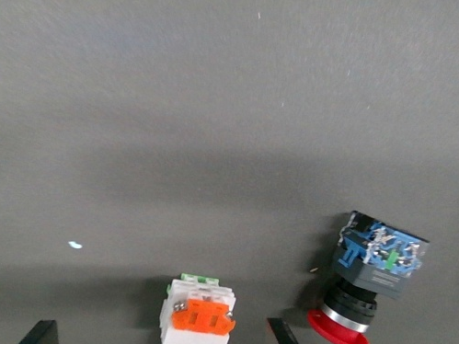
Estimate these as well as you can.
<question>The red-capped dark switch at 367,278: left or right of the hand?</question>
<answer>right</answer>
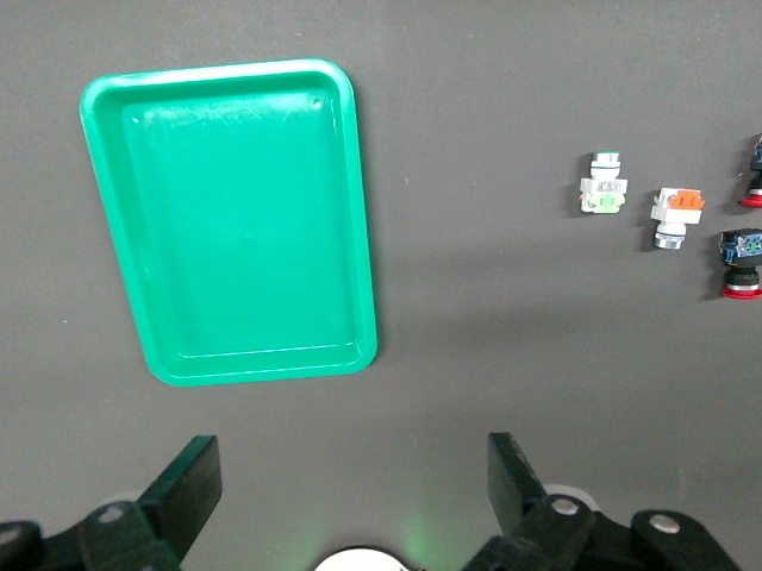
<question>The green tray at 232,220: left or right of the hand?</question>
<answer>left</answer>
